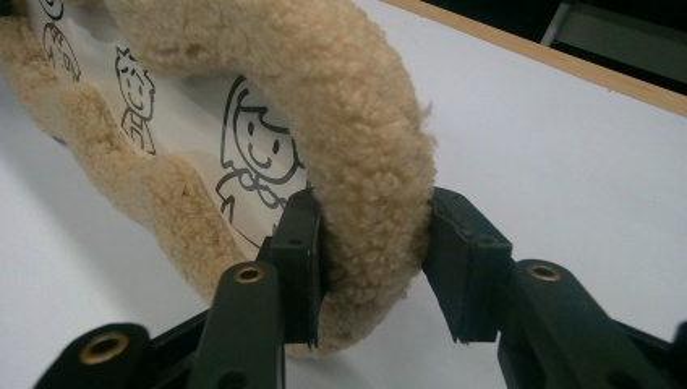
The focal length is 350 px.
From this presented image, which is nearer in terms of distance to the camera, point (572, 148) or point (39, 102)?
point (39, 102)

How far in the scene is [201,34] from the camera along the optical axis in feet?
0.291

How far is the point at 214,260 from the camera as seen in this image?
139 mm

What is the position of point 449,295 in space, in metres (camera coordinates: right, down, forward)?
(0.025, 0.024, 0.081)

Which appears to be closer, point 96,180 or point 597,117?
point 96,180

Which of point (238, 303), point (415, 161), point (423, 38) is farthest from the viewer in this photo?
point (423, 38)

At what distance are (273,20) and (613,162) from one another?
281 millimetres

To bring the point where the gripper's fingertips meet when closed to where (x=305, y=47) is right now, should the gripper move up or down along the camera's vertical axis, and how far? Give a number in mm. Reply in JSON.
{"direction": "up", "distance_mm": 38}

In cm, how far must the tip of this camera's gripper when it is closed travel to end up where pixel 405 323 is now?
7.3

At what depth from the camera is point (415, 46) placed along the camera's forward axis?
13.53 inches

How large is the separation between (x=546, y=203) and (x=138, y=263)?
234mm

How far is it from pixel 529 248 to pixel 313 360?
0.434 ft

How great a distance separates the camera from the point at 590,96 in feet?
1.041

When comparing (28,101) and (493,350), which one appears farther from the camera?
(28,101)

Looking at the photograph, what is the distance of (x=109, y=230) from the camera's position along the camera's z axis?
17.5 cm

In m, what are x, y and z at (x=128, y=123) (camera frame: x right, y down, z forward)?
(-0.103, -0.034, 0.169)

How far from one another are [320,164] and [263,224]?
52mm

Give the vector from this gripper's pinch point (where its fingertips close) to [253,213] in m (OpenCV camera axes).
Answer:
(-0.041, 0.000, 0.016)

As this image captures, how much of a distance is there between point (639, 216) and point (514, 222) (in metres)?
0.089

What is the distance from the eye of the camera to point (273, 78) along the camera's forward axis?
8.0 centimetres

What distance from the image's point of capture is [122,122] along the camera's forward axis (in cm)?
17.2

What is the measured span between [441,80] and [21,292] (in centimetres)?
30.8

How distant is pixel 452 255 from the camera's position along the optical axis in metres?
0.079

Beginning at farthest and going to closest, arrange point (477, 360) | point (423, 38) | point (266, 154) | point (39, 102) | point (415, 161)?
point (423, 38) → point (39, 102) → point (477, 360) → point (266, 154) → point (415, 161)

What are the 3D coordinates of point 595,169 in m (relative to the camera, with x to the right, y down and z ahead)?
(0.180, -0.018, 0.249)

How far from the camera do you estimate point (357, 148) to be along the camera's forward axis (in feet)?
0.256

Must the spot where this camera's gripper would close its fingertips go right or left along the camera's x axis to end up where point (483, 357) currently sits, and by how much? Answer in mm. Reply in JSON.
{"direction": "right", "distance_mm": 53}
